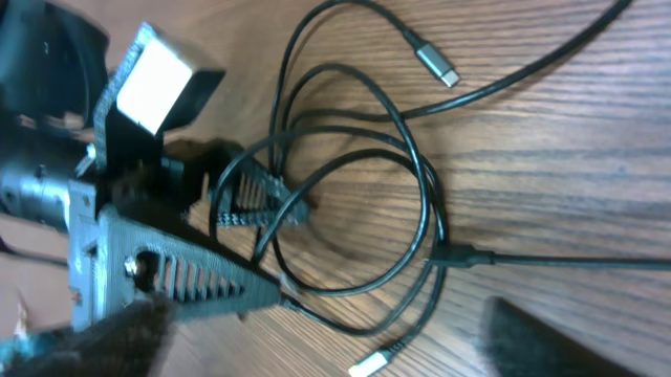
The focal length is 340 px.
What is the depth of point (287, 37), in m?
0.28
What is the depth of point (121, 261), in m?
0.14
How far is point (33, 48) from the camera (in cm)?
18.2
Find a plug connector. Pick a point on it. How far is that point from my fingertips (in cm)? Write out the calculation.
Where the fingertips would meet: at (331, 311), depth ≈ 9.5 cm
Plug connector: at (436, 63), depth ≈ 18.9 cm
Ahead = object depth − fingertip depth = 18.9 − 9.5 = 9.4 cm
Right of the fingertips ≈ 5.8 cm
Down from the fingertips ≈ -10.4 cm
Straight-line distance = √(ahead² + right² + down²) = √(9.4² + 5.8² + (-10.4)²) = 15.2 cm
